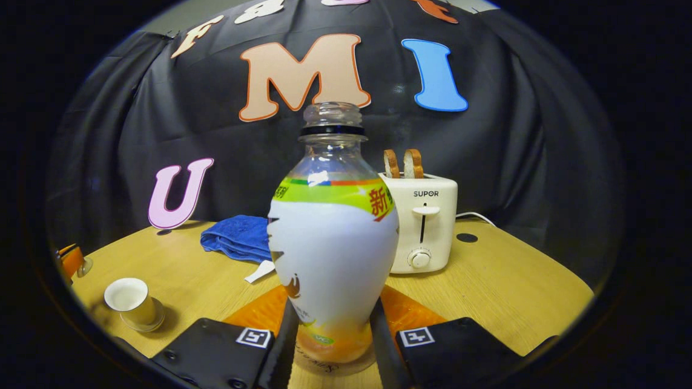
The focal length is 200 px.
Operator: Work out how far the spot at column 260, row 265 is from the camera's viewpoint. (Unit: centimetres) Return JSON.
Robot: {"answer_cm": 30.0}
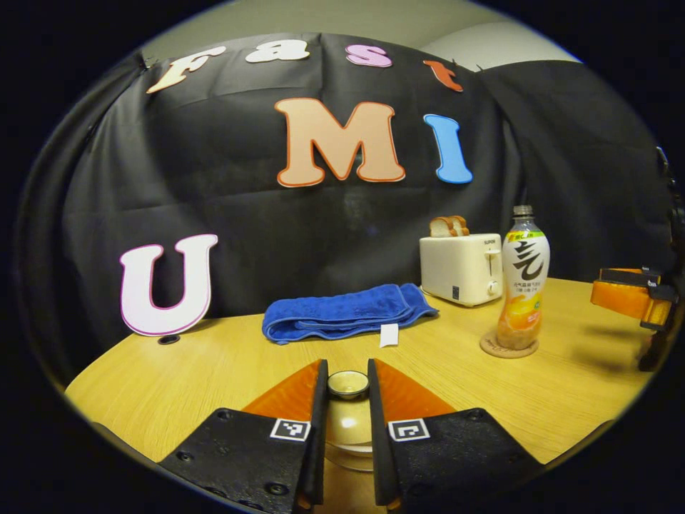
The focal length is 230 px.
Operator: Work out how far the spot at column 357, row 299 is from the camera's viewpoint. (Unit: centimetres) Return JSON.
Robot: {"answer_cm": 48.1}
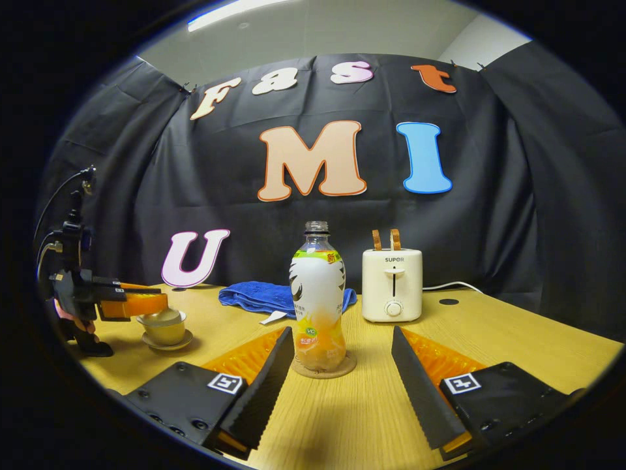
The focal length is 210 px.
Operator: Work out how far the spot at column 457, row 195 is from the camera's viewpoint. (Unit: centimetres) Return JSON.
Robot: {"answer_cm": 55.8}
